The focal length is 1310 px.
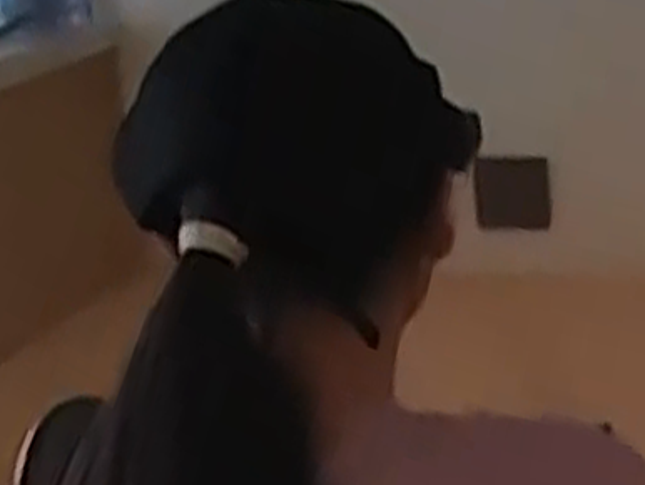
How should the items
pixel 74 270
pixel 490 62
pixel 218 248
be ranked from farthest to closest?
pixel 74 270
pixel 490 62
pixel 218 248

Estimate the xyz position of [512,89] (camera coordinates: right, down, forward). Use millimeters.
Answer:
(194, -156, 1328)

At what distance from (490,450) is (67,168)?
102.4cm

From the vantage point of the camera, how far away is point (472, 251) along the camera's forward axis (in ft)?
4.798

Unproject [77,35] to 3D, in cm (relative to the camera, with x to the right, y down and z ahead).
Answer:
(-28.0, -23.7, 153.0)

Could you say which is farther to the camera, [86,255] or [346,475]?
[86,255]

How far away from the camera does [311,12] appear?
27.18 inches

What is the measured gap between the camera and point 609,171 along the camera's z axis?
135.0 centimetres

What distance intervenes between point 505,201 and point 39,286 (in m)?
0.569

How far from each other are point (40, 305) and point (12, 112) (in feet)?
0.792

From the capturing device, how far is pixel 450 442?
2.123 ft

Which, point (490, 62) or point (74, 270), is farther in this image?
point (74, 270)

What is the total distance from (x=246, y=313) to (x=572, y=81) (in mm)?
700

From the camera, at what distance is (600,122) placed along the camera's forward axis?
128.7 centimetres

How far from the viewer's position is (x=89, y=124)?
5.130 ft

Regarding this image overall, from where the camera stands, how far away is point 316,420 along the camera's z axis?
0.651 m

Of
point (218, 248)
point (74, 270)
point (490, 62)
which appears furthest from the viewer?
point (74, 270)

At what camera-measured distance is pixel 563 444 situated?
643 millimetres

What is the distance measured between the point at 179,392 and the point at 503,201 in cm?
86.5

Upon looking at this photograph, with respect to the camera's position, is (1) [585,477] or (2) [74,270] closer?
(1) [585,477]

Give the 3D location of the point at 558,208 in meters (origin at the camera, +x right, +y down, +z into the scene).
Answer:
(0.262, -0.038, 1.443)

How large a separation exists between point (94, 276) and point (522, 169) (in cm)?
54.8

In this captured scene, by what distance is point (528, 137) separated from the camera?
4.580 feet
